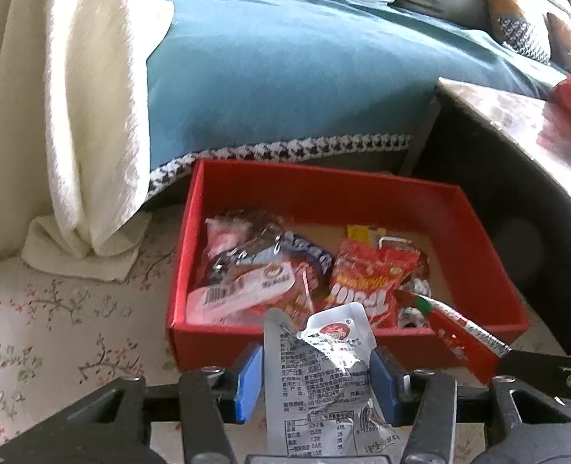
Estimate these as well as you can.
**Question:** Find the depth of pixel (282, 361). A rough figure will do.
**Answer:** Roughly 0.14m.

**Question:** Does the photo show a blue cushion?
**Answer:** Yes.

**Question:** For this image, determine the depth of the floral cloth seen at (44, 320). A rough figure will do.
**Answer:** 0.26m or so.

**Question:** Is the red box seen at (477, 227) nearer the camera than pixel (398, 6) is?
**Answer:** Yes.

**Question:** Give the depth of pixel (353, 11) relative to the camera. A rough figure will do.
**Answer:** I'd estimate 0.64m.

